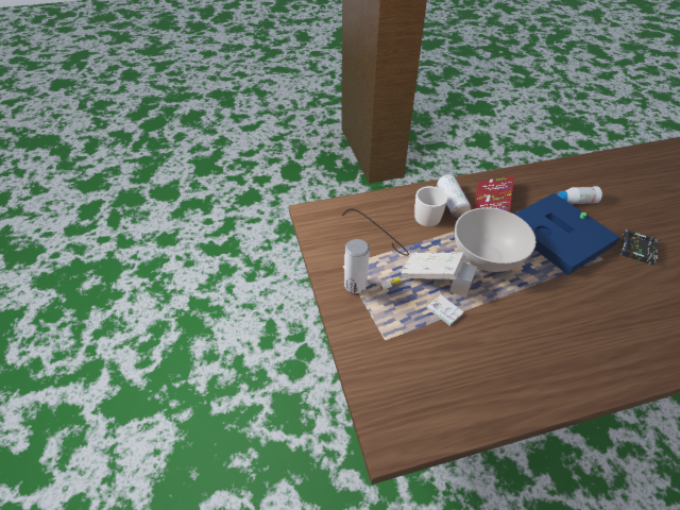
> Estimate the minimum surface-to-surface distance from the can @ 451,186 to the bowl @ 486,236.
5.2 centimeters.
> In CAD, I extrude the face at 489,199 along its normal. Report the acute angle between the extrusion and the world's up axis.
25°.
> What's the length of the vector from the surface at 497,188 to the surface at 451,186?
14.4 centimeters.
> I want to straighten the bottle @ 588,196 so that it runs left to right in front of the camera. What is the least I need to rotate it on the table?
4°.
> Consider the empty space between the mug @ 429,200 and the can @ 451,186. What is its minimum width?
2.0 centimeters.
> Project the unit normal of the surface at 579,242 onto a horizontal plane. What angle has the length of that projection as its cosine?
90°.
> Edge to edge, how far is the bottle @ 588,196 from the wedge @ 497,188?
12.6 centimeters.
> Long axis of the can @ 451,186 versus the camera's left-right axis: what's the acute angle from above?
80°.
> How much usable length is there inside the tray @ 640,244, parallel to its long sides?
6.7 centimeters.
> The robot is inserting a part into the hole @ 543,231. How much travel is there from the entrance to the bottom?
0.8 centimeters.
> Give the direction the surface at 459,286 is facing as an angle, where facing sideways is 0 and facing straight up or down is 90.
0°.
